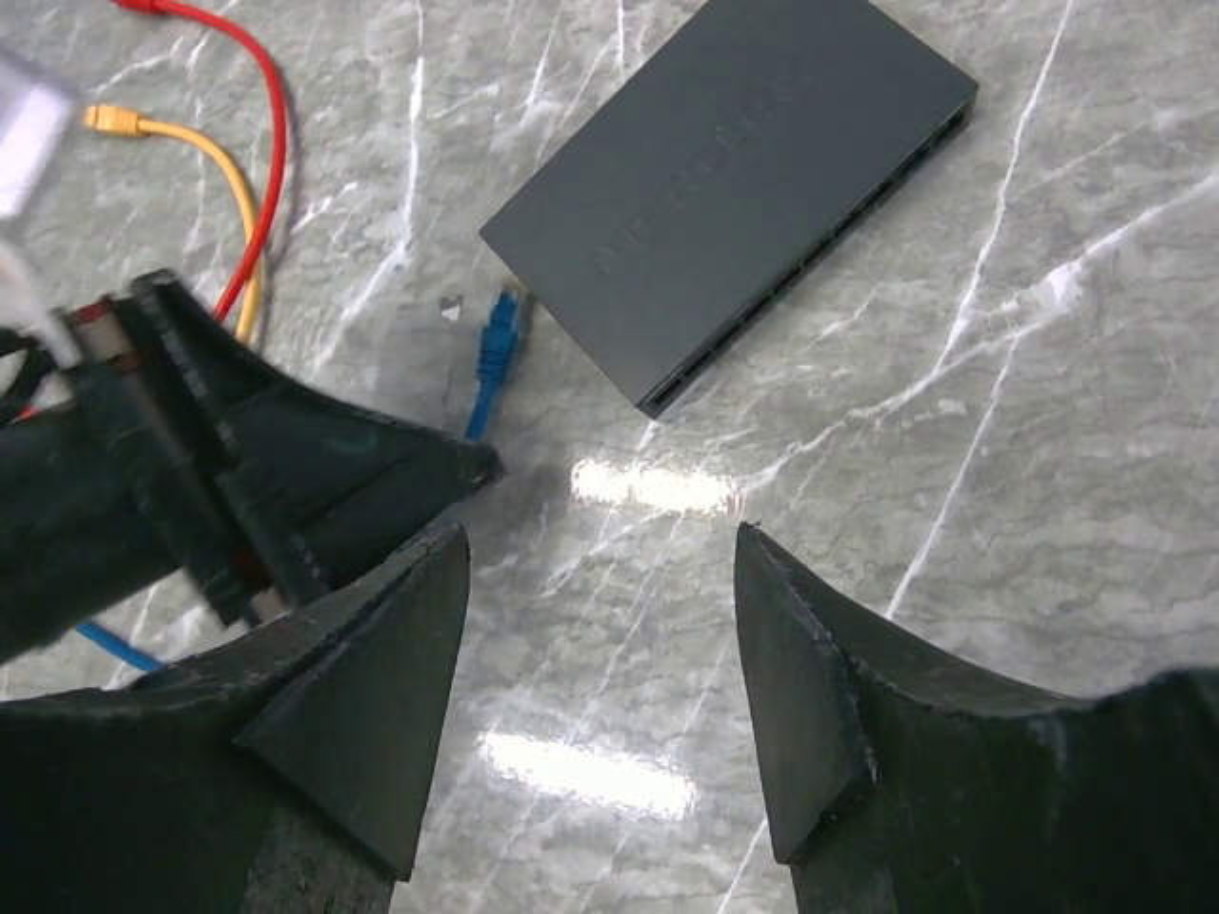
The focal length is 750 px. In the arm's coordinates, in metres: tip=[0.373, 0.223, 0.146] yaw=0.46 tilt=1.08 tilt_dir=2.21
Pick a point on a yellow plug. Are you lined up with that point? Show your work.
Yellow plug: at (107, 119)
Where the gripper would land if it went straight down: (725, 566)
Error right in the picture ≈ -0.313 m
Error up in the picture ≈ 0.229 m
Picture right, in the arm's axes = (cos(yaw), sin(yaw)) = (cos(0.46), sin(0.46)) = (0.896, 0.444)
Picture up, in the arm's axes = (-sin(yaw), cos(yaw)) = (-0.444, 0.896)
Move = error right × picture right + error up × picture up = -0.313 × (0.896, 0.444) + 0.229 × (-0.444, 0.896) = (-0.382, 0.066) m
New position = tip + move = (0.373, 0.223) + (-0.382, 0.066) = (-0.009, 0.289) m
Length of the move = √((-0.382)² + 0.066²) = 0.388 m
Lined up (within 0.02 m)? 0.388 ≥ 0.02, so no
